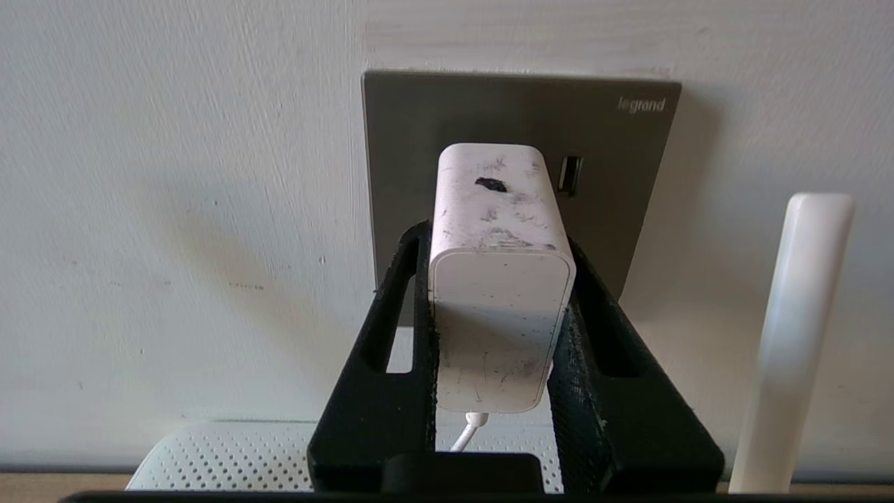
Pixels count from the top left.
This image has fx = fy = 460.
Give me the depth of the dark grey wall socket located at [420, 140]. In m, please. I'd estimate 0.133 metres.
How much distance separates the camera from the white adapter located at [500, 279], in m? Depth: 0.093 metres.
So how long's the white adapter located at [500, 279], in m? 0.071 metres end to end.
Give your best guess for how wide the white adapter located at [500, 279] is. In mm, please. It measures about 29 millimetres.
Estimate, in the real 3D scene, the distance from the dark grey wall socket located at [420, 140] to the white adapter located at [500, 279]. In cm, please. Looks like 5.8 centimetres.
